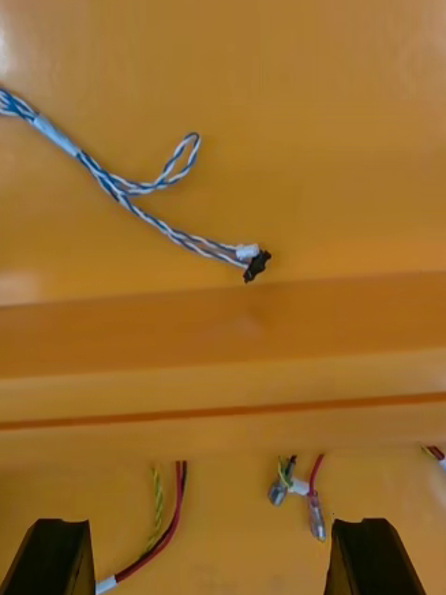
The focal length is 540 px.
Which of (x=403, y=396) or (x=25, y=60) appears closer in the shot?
(x=403, y=396)

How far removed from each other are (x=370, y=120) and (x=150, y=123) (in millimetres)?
84

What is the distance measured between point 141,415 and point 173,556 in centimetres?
12.8

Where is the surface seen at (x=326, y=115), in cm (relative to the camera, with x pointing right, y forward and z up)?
(3.9, 20.2, 6.9)

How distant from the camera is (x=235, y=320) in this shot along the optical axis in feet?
0.649

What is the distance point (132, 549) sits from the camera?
0.861 ft

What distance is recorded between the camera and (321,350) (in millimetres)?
170

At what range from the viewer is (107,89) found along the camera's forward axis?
0.651ft

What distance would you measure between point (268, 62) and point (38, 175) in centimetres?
9.9

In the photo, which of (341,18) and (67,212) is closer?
(341,18)

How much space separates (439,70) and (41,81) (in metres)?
0.149

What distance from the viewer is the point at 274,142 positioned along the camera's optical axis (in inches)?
8.06

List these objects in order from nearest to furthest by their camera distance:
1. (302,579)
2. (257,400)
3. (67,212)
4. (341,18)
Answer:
(257,400), (341,18), (67,212), (302,579)

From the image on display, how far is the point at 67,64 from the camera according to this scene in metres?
0.196

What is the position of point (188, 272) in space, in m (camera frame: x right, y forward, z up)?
(-0.014, 0.221, 0.011)

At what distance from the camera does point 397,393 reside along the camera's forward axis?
16.9 cm

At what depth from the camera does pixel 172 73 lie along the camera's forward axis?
7.75 inches

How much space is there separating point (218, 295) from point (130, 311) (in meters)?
0.036

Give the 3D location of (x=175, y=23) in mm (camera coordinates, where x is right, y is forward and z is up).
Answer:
(-17, 192, 100)

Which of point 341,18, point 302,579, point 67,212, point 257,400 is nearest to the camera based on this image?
point 257,400

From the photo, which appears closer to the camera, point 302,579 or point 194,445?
point 194,445

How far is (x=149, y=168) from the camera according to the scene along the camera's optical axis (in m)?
0.208

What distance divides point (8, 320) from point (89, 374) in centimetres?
6.5
